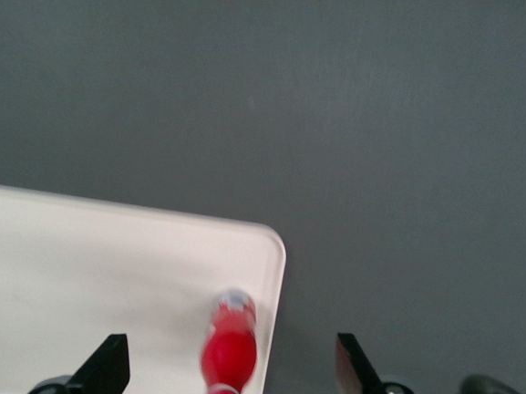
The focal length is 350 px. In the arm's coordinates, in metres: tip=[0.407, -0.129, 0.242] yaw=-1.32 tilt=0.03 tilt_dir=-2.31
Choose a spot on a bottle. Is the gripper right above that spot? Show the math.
Bottle: pixel (229, 351)
Going straight down, the gripper lands at: (238, 232)
Gap right in the image ≈ -0.008 m
Gap up in the image ≈ -0.074 m
Image right, in the arm's axes = (cos(yaw), sin(yaw)) = (cos(-1.32), sin(-1.32)) = (0.248, -0.969)
Image up, in the arm's axes = (-sin(yaw), cos(yaw)) = (0.969, 0.248)
Move = gap right × image right + gap up × image up = -0.008 × (0.248, -0.969) + (-0.074) × (0.969, 0.248) = (-0.074, -0.011) m
Target = tip + move = (0.407, -0.129) + (-0.074, -0.011) = (0.333, -0.140) m
Length of the move = √((-0.074)² + (-0.011)²) = 0.075 m
Lined up (within 0.02 m)? 0.075 ≥ 0.02, so no
